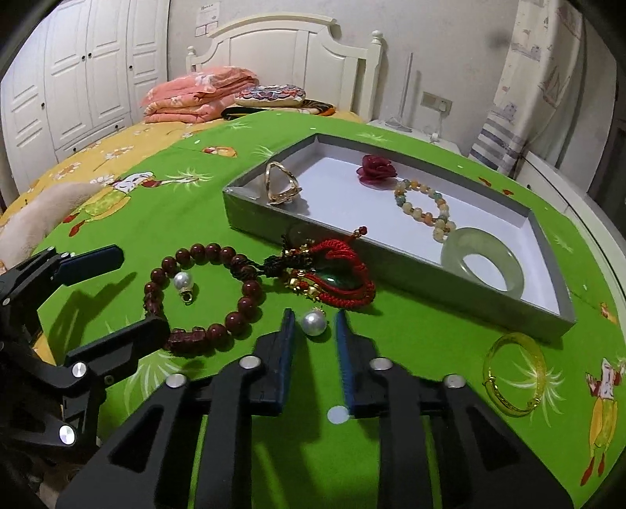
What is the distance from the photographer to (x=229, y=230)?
182mm

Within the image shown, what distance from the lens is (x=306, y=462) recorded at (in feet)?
0.260

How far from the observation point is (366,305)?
142 mm

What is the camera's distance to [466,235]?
167mm

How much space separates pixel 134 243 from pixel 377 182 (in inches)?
9.64

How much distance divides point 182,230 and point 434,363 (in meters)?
0.206

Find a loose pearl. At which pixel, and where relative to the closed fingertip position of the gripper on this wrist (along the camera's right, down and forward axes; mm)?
(314, 322), offset (-1, -4, -8)

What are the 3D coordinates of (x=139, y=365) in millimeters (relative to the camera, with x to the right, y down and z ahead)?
(-99, 60, 100)

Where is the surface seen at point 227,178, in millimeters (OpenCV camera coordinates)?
(-95, -88, 241)

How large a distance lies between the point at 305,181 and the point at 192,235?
125 millimetres

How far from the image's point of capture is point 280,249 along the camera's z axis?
171 millimetres

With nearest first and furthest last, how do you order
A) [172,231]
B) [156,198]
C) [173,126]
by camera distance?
[172,231] < [156,198] < [173,126]

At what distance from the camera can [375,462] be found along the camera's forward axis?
0.260ft

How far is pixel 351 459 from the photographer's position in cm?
8.1

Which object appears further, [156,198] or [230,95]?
[230,95]

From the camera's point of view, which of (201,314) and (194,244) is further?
(194,244)

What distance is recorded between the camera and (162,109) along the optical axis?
111.3cm

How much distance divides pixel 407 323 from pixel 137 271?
0.626 feet
